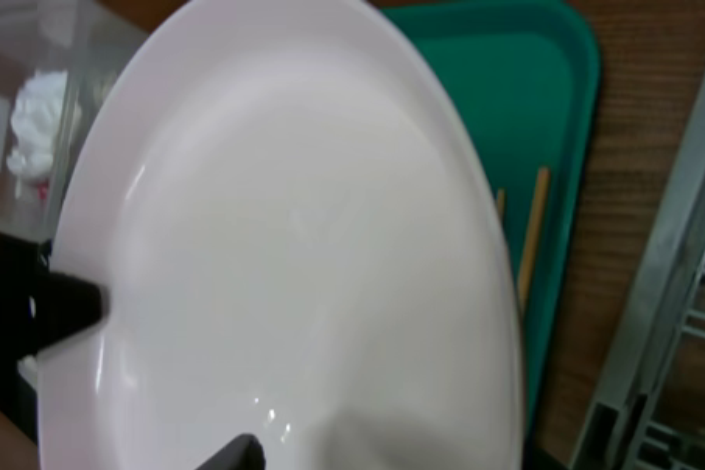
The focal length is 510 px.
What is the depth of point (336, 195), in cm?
12.4
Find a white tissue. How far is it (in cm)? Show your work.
Position in the image: (35, 122)
Edge pixels: (24, 179), (44, 72)
Apparent size = √((44 - 24)² + (179 - 72)²) = 109 px
Actual size ≈ 11.9 cm
Depth = focal length · actual size / apparent size = 510 · 11.9 / 109 = 55.7 cm
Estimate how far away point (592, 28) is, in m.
0.261
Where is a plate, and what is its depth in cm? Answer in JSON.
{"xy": [280, 226], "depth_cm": 14.8}
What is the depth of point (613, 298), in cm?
24.9
